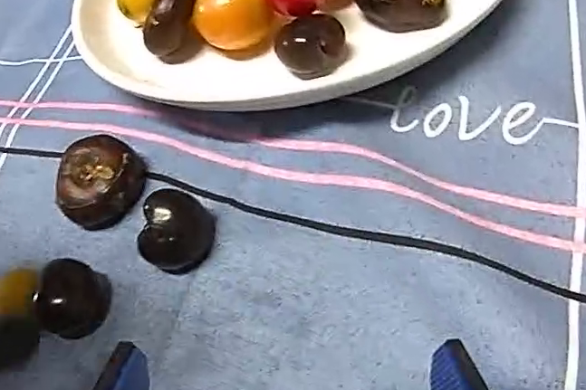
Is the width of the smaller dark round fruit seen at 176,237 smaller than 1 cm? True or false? False
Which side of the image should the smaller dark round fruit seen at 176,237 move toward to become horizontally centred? Right
